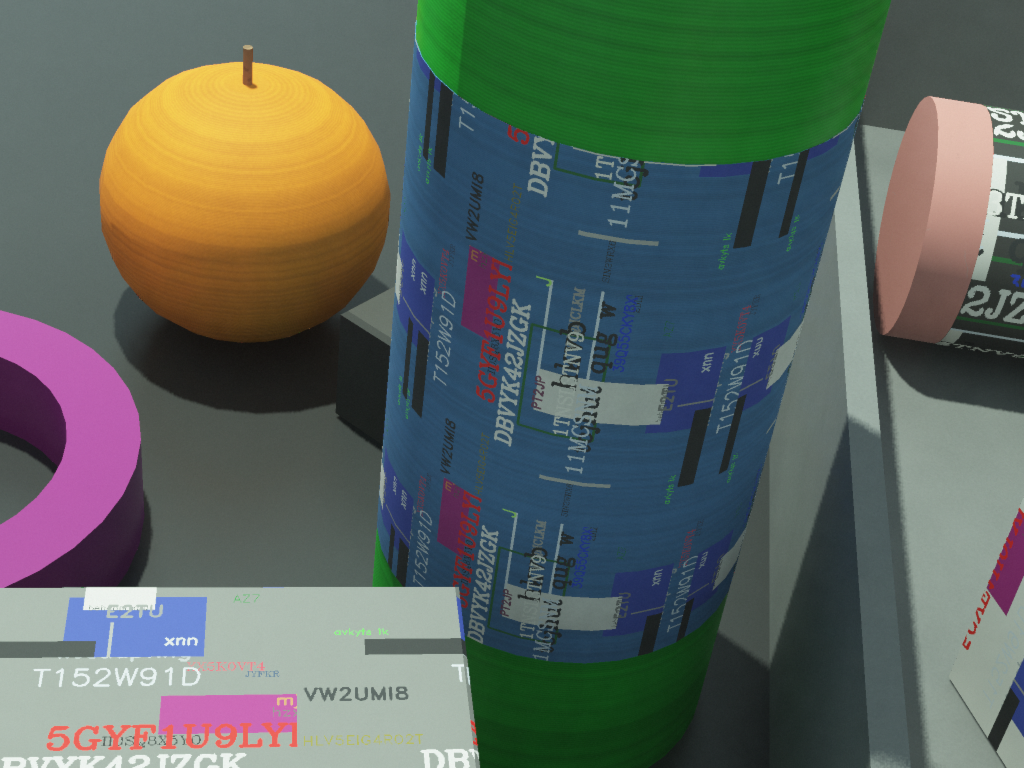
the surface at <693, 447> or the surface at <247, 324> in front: surface at <693, 447>
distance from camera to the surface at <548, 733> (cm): 31.3
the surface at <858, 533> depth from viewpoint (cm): 28.6
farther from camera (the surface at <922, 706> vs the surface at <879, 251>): surface at <879, 251>
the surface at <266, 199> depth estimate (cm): 38.8
